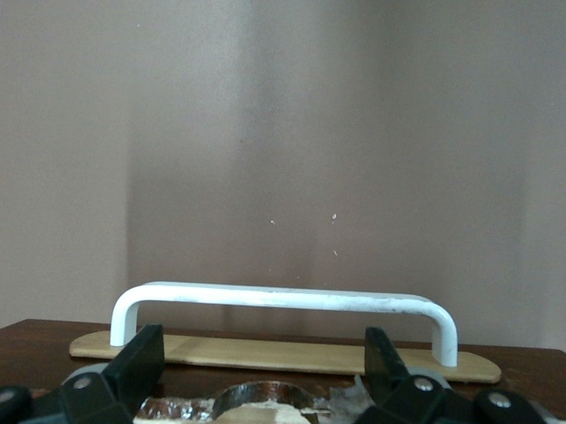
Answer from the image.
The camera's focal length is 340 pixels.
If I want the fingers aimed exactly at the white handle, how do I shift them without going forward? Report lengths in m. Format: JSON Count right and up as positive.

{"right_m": -0.054, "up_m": 0.022}

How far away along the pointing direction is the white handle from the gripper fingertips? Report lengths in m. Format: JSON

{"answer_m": 0.013}

